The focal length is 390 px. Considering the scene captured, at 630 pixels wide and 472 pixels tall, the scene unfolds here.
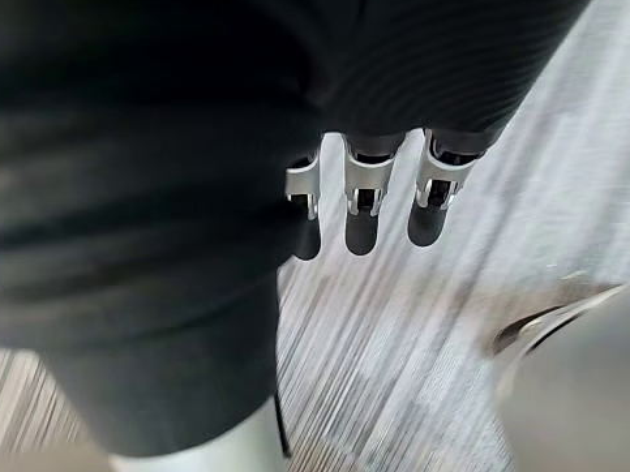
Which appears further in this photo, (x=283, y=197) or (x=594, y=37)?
(x=594, y=37)

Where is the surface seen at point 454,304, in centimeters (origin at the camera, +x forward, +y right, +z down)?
(52.1, 18.9, 9.3)

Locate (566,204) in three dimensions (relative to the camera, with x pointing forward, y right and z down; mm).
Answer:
(498, 319, -40)

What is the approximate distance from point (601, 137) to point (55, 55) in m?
0.605

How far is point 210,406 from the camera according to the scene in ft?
0.230

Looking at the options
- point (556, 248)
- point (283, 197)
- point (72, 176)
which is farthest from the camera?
point (556, 248)

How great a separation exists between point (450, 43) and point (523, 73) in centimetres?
2.1

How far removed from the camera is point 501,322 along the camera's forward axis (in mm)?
497

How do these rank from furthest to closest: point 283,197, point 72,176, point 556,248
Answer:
point 556,248, point 283,197, point 72,176

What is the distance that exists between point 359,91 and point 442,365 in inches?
19.63

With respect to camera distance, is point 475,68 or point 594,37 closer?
point 475,68

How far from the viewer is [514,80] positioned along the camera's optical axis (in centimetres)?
8.0

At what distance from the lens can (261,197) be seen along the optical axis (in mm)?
63

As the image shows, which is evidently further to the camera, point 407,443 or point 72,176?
point 407,443

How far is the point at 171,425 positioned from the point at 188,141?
0.050 meters

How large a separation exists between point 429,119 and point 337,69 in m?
0.029

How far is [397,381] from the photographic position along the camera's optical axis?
0.518 m

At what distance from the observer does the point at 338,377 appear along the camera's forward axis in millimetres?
547

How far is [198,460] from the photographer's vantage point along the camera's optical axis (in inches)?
2.97

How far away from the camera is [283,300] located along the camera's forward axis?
60.9cm

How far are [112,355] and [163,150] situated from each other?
0.033 m

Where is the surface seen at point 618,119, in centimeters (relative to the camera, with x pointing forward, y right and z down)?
(49.3, 37.6, -14.3)

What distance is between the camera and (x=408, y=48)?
2.69 inches
